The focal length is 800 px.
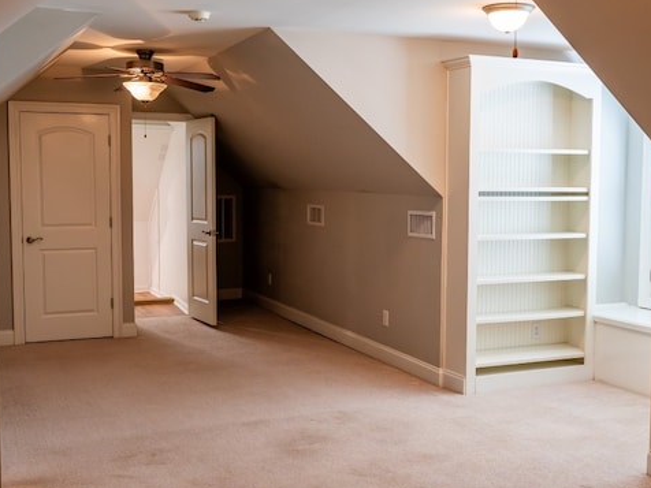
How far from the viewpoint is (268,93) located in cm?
639

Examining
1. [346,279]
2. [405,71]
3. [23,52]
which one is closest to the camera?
[23,52]

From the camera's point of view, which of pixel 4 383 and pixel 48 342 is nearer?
pixel 4 383

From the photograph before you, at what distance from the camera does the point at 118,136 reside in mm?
7499

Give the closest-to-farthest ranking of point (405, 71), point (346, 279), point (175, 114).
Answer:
1. point (405, 71)
2. point (346, 279)
3. point (175, 114)

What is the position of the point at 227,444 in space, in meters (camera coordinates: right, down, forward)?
(-0.55, 1.12, 4.51)

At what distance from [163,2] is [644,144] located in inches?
149

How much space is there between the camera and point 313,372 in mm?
6125

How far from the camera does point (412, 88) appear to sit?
18.2 ft

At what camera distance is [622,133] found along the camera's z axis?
248 inches

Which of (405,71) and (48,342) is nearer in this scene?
(405,71)

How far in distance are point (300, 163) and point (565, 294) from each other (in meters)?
2.68

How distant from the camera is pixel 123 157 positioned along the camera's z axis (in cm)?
756

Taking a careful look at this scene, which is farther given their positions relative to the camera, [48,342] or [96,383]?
[48,342]

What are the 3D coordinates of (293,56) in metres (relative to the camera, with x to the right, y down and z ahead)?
(-0.21, -1.26, 5.41)

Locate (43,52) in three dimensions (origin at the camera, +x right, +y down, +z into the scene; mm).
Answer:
(-1630, -1106, 4718)

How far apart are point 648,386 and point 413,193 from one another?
7.01ft

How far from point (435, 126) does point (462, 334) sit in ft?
4.78

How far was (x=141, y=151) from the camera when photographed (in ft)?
32.2

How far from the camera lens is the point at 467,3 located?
174 inches

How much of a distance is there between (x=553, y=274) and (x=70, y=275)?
4.28 m

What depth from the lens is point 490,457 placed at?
14.0 ft

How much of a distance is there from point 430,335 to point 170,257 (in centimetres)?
473
